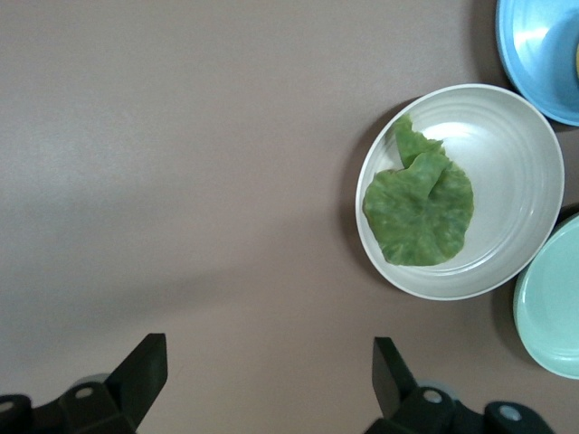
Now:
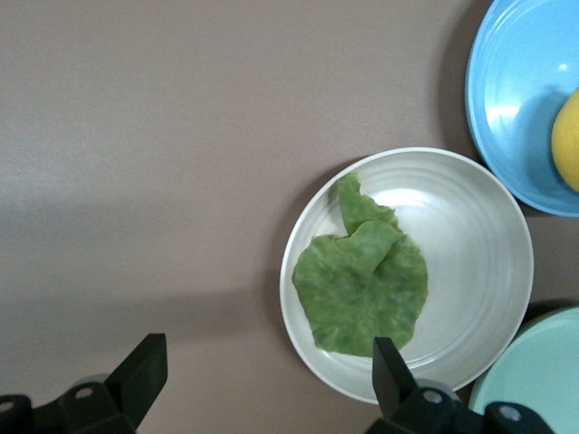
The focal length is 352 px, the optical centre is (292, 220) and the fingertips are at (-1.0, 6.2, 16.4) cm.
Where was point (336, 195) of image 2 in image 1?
[392, 135]
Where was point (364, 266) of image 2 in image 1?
[421, 190]
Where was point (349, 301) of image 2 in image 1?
[410, 221]
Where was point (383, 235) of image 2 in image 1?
[434, 163]
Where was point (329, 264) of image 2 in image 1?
[391, 193]
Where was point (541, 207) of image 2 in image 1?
[569, 122]
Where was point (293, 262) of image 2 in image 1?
[362, 195]
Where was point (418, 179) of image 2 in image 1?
[458, 112]
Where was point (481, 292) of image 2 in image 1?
[519, 202]
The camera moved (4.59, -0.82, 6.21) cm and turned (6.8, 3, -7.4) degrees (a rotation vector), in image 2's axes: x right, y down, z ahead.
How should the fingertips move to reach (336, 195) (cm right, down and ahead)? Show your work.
Match in image 1: (392, 135)
Lens distortion: small
Corrected for the turn = (392, 135) rotated by (-6.8, -3, 7.4) degrees = (378, 191)
Disparity in x = 378 - 336 = 42 px
Pixels from centre = 378 - 292 = 86 px
Depth = (focal length * move right - pixels from centre * move ahead) / disparity = (352 * 4.59 - 86 * 6.21) / 42 = (1615.68 - 534.06) / 42 = 1081.62 / 42 = 25.8 cm
Right of the camera = (x - centre x) * depth / focal length = (336 - 292) * 25.8 / 352 = 3.2 cm
Down from the camera = (y - centre y) * depth / focal length = (195 - 220) * 25.8 / 352 = -1.8 cm
From the fingertips = (right, down, depth) - fingertips = (3.2, -1.8, 25.8) - (-1.0, 6.2, 16.4) = (4.2, -8.0, 9.4) cm
Between the fingers? no
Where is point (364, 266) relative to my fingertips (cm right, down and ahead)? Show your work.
Match in image 1: (421, 190)
Lens distortion: small
Corrected for the turn = (421, 190) rotated by (-6.8, -3, 7.4) degrees = (401, 247)
Disparity in x = 401 - 364 = 37 px
Pixels from centre = 401 - 292 = 109 px
Depth = (focal length * move right - pixels from centre * move ahead) / disparity = (352 * 4.59 - 109 * 6.21) / 37 = (1615.68 - 676.89) / 37 = 938.79 / 37 = 25.4 cm
Right of the camera = (x - centre x) * depth / focal length = (364 - 292) * 25.4 / 352 = 5.2 cm
Down from the camera = (y - centre y) * depth / focal length = (266 - 220) * 25.4 / 352 = 3.3 cm
From the fingertips = (right, down, depth) - fingertips = (5.2, 3.3, 25.4) - (-1.0, 6.2, 16.4) = (6.2, -2.9, 9.0) cm
Between the fingers? no
